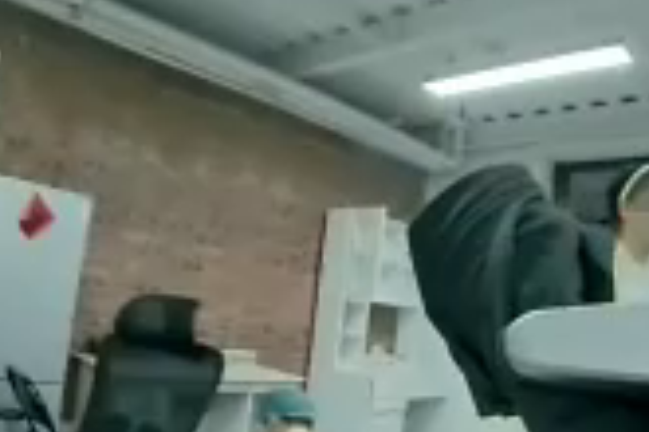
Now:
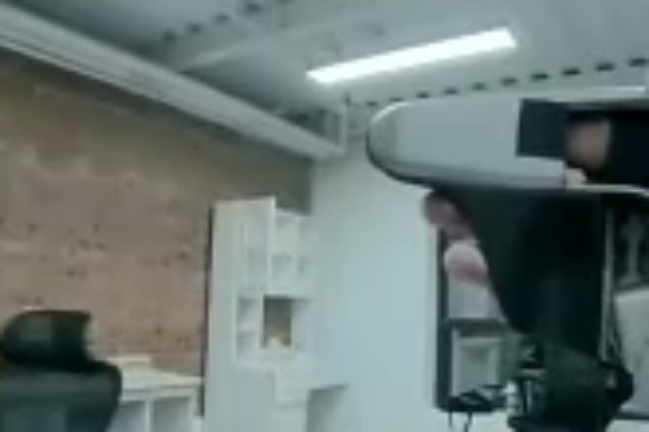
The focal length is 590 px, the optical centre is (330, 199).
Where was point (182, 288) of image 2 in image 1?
[293, 289]
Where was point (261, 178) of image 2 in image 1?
[374, 187]
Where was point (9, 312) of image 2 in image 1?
[126, 296]
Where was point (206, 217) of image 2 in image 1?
[319, 222]
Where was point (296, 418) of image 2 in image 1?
[393, 425]
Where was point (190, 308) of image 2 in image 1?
[299, 308]
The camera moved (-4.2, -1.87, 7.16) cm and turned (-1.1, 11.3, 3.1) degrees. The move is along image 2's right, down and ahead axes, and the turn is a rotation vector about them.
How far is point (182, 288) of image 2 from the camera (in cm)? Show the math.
Match in image 1: (293, 289)
Lens distortion: small
Corrected for the turn = (293, 289) rotated by (1.1, -11.3, -3.1) degrees = (178, 285)
Parallax in x = 178 - 182 = -4 px, too small to triangulate
Depth by eye ≈ 417.2 cm
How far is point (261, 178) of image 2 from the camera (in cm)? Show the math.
Match in image 1: (374, 187)
Lens distortion: small
Corrected for the turn = (374, 187) rotated by (1.1, -11.3, -3.1) degrees = (256, 176)
Parallax in x = 256 - 261 = -5 px, too small to triangulate
Depth by eye ≈ 498.9 cm
